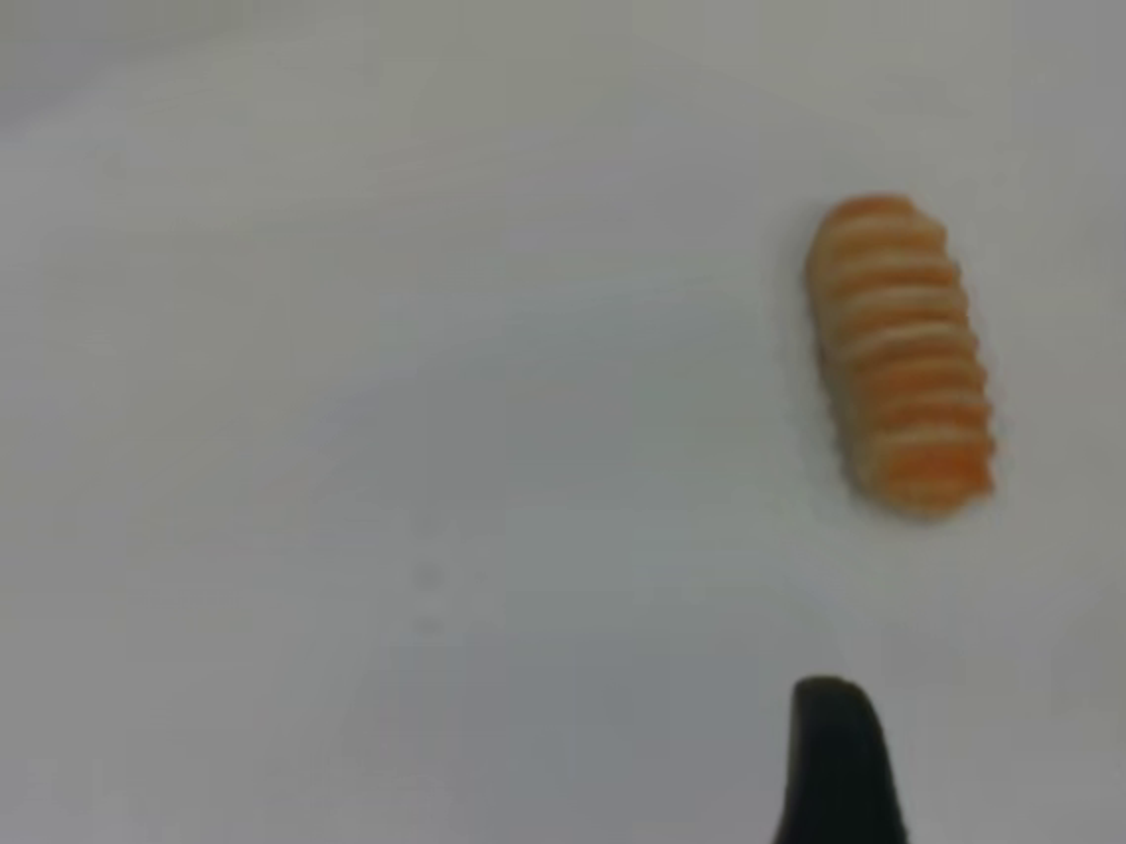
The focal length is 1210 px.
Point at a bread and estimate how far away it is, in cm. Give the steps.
Pixel: (899, 354)
Opposite edges: (823, 374), (977, 338)
Apparent span = sqrt((977 - 823)^2 + (374 - 338)^2) = 158 px
Physical span: about 6.5 cm
Distance = focal length * physical span / apparent span = 1210 * 6.5 / 158 = 49.8 cm
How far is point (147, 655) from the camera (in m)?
0.505
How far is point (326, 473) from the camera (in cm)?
53.0
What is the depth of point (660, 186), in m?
0.576
